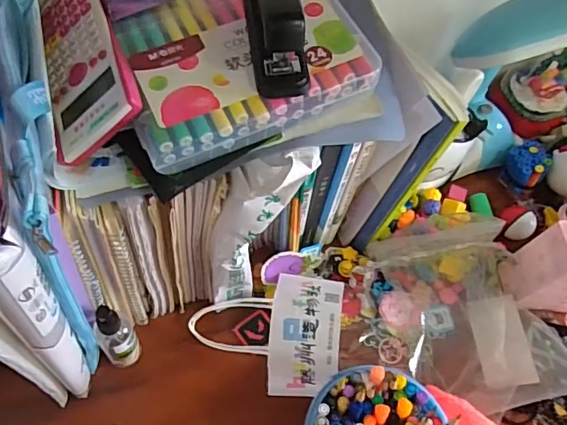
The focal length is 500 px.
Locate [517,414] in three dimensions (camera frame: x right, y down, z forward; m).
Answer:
(0.266, 0.232, 0.578)

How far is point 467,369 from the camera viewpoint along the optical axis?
0.575 meters

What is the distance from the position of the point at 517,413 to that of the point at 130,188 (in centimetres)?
50.1

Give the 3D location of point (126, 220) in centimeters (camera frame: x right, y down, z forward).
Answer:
(-12.3, 0.7, 38.0)

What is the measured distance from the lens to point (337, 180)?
0.532 m

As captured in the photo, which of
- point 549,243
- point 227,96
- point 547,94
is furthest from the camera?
point 547,94

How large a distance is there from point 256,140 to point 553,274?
40.1 centimetres

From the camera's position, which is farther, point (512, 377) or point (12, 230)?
point (512, 377)

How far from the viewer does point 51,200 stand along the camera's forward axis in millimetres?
366

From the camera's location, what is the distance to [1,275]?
10.71 inches

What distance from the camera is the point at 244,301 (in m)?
0.593

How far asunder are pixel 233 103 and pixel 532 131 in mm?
580

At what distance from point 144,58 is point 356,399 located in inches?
13.45

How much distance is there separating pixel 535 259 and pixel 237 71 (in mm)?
438

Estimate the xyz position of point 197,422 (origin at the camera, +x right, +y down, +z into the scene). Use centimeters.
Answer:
(-9.8, 23.9, 54.7)

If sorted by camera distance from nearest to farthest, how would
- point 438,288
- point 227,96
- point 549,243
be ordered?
point 227,96 < point 549,243 < point 438,288

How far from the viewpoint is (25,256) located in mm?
289

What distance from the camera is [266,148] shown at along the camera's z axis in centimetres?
39.8

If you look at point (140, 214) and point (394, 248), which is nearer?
point (140, 214)

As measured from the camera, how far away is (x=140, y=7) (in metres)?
0.397

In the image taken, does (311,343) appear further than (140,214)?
Yes

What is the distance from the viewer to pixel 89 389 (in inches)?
21.45

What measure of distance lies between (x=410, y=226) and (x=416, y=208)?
0.030m
